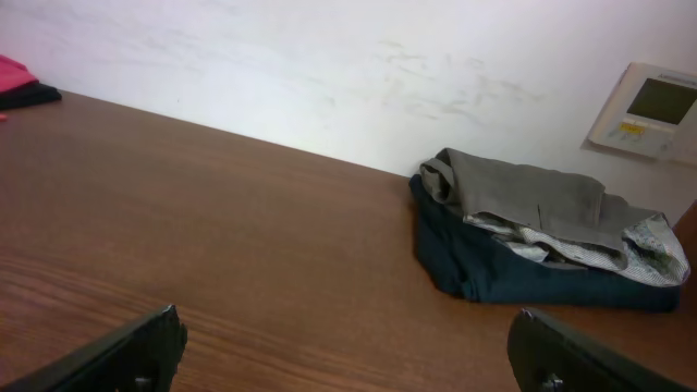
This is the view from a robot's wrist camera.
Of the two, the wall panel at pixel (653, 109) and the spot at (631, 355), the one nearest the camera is the spot at (631, 355).
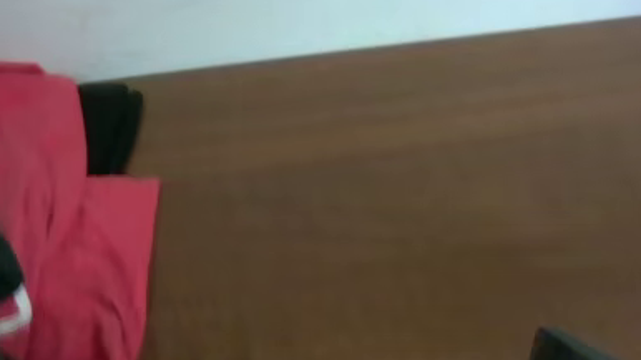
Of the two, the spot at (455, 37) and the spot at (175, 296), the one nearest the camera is the spot at (175, 296).
